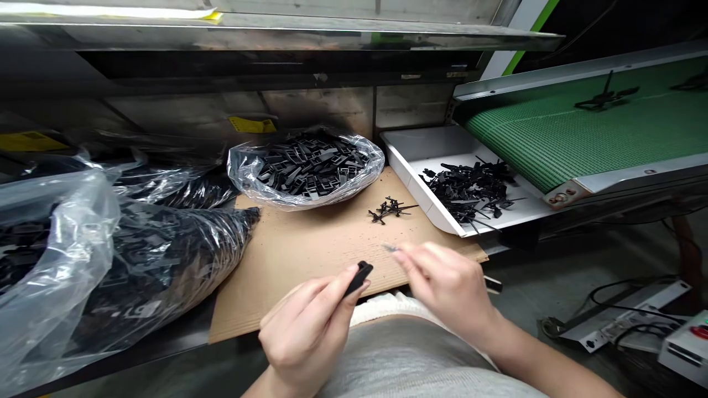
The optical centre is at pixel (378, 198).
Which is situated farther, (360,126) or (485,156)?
(485,156)

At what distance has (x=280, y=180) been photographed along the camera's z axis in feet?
1.165

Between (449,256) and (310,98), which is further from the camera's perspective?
(310,98)

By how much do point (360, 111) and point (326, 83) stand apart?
113 mm

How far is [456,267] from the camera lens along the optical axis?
15.1 cm

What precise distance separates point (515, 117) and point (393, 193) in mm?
392

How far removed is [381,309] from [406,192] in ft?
1.197

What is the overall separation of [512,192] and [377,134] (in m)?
0.494

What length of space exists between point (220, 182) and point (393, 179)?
480mm

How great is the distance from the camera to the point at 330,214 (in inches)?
18.19

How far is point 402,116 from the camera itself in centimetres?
54.4

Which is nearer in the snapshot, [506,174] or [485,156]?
[506,174]

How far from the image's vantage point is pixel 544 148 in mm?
350

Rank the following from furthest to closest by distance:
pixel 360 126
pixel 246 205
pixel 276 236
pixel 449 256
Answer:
pixel 360 126 > pixel 246 205 > pixel 276 236 > pixel 449 256

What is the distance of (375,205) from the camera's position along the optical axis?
1.573 feet

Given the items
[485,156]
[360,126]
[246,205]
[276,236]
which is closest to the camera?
[276,236]

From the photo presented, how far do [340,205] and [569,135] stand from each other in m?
0.554

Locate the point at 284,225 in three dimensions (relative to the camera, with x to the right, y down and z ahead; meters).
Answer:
(-0.231, 0.088, 0.434)

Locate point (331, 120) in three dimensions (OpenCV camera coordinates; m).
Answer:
(-0.133, -0.295, 0.502)

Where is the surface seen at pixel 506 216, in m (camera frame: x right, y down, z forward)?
(0.315, 0.058, 0.433)

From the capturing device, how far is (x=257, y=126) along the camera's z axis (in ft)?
1.371

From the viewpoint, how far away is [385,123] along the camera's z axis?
1.797 ft

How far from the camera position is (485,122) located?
44.1 cm
